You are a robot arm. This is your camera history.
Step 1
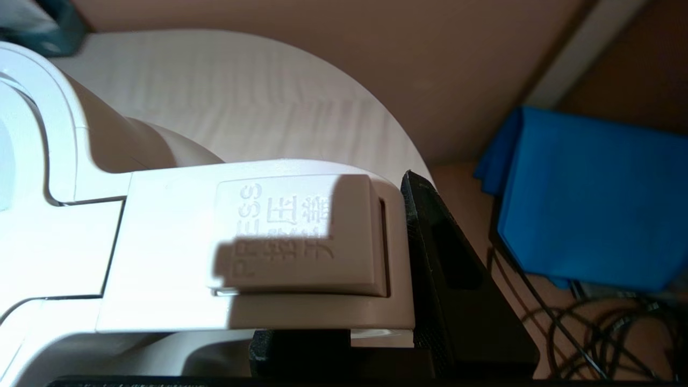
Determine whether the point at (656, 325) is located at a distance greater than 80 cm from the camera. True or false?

false

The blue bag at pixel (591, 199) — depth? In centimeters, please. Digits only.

50.1

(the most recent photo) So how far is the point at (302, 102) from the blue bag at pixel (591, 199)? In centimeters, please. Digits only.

44.0

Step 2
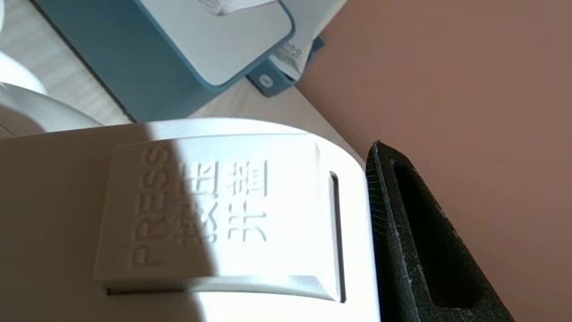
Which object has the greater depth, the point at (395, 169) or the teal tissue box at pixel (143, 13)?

teal tissue box at pixel (143, 13)

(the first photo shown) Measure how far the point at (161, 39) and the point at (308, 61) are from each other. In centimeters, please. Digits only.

19.8

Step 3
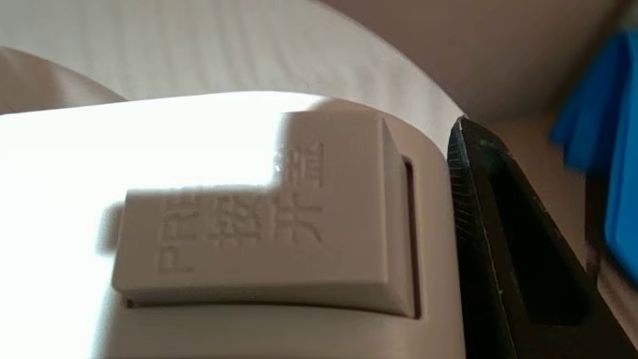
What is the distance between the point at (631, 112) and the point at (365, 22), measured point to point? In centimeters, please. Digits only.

25.7

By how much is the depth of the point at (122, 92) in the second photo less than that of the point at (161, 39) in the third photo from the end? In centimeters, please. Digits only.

8.9

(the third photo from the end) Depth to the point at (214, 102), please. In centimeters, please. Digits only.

37.1

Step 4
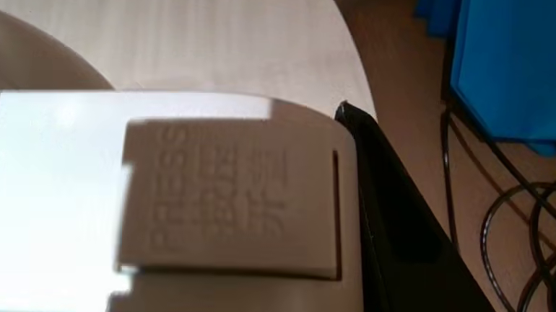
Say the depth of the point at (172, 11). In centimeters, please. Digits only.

27.0

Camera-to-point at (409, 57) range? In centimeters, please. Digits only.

59.5

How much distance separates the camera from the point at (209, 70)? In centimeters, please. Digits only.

25.4

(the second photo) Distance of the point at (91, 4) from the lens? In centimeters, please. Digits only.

31.9

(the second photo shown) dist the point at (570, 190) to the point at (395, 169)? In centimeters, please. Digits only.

46.7

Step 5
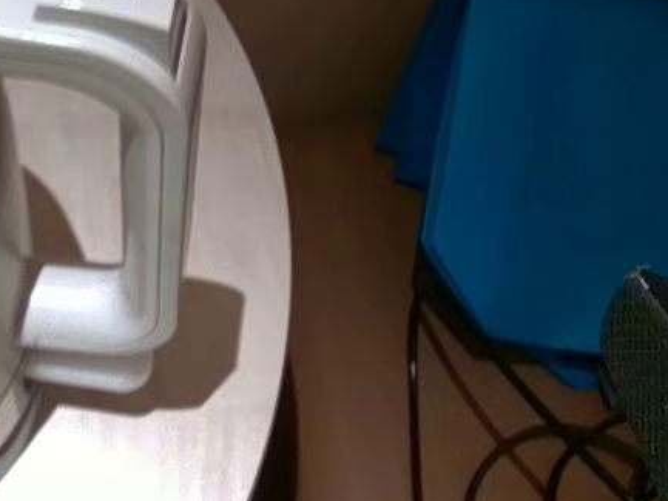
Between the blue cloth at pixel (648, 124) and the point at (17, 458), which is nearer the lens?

point at (17, 458)

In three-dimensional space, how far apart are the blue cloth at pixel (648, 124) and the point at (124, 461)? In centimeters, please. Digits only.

47.3

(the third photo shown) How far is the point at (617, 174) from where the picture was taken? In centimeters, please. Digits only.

52.5

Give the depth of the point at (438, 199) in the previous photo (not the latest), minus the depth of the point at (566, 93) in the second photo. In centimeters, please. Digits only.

11.1

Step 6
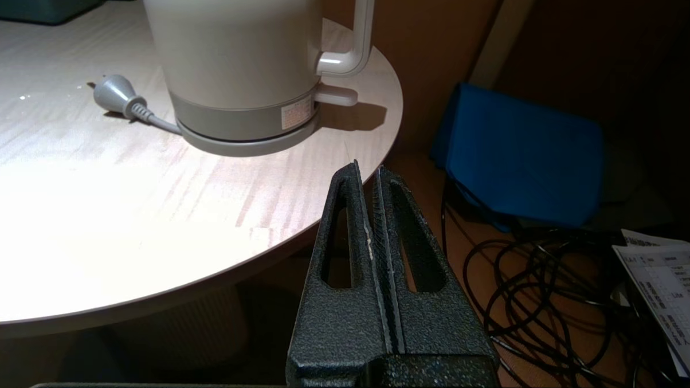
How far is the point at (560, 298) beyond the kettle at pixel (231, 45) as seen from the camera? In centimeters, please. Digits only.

32.4

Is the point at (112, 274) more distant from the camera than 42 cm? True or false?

false

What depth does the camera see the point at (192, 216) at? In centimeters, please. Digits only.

27.4

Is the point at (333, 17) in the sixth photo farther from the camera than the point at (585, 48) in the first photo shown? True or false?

true

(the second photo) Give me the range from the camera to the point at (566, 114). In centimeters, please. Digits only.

43.4

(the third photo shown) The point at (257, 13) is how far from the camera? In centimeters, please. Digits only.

40.5

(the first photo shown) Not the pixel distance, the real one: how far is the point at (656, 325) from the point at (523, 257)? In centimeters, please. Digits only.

23.4

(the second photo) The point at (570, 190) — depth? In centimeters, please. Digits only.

48.5

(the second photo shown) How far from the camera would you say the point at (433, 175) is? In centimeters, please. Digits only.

53.8

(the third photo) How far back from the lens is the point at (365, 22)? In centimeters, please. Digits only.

57.7

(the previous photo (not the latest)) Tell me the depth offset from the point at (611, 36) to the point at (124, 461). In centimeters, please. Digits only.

-36.3

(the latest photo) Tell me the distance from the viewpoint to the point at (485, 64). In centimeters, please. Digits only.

72.3

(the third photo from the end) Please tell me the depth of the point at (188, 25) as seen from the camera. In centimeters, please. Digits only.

26.6

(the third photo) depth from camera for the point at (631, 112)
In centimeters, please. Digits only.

51.8

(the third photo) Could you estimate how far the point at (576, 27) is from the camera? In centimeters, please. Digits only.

62.0

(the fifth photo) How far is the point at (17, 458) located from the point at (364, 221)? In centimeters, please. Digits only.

47.6

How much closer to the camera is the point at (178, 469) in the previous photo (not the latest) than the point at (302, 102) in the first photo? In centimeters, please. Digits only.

4.9

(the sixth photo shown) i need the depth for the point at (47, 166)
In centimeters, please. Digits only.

31.0

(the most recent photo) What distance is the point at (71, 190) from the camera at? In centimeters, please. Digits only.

29.0

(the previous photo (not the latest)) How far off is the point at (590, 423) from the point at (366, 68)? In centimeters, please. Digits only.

32.4

